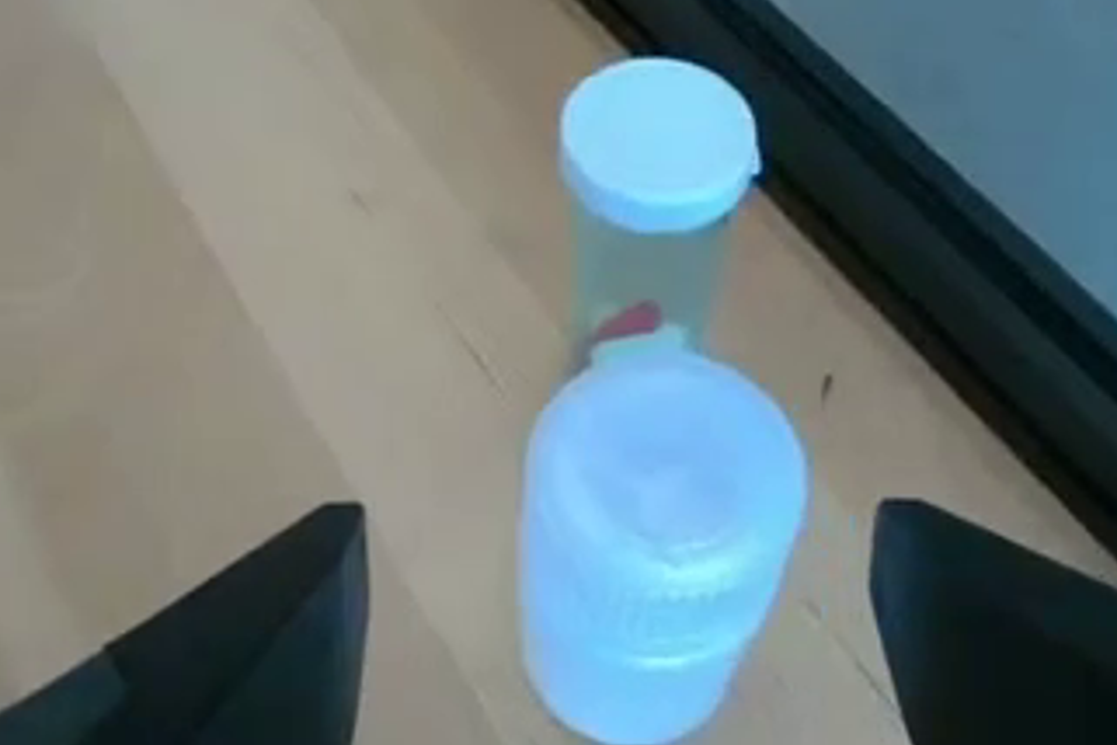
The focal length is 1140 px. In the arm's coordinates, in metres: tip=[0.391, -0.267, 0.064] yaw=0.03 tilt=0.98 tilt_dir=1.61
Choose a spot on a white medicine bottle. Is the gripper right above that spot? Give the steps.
White medicine bottle: at (662, 590)
Going straight down, the gripper lands at: (636, 654)
Error right in the picture ≈ 0.002 m
Error up in the picture ≈ 0.003 m
Picture right, in the arm's axes = (cos(yaw), sin(yaw)) = (cos(0.03), sin(0.03)) = (1.000, 0.030)
Picture up, in the arm's axes = (-sin(yaw), cos(yaw)) = (-0.030, 1.000)
Move = error right × picture right + error up × picture up = 0.002 × (1.000, 0.030) + 0.003 × (-0.030, 1.000) = (0.002, 0.003) m
Goal = tip + move = (0.391, -0.267) + (0.002, 0.003) = (0.393, -0.264) m
Length of the move = √(0.002² + 0.003²) = 0.004 m
Lined up (within 0.02 m)? 0.004 < 0.02, so yes
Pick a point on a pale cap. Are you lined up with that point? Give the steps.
Pale cap: at (655, 214)
Going straight down, the gripper lands at: (636, 654)
Error right in the picture ≈ 0.004 m
Error up in the picture ≈ 0.055 m
Picture right, in the arm's axes = (cos(yaw), sin(yaw)) = (cos(0.03), sin(0.03)) = (1.000, 0.030)
Picture up, in the arm's axes = (-sin(yaw), cos(yaw)) = (-0.030, 1.000)
Move = error right × picture right + error up × picture up = 0.004 × (1.000, 0.030) + 0.055 × (-0.030, 1.000) = (0.002, 0.055) m
Goal = tip + move = (0.391, -0.267) + (0.002, 0.055) = (0.393, -0.212) m
Length of the move = √(0.002² + 0.055²) = 0.055 m
Lined up (within 0.02 m)? 0.055 ≥ 0.02, so no
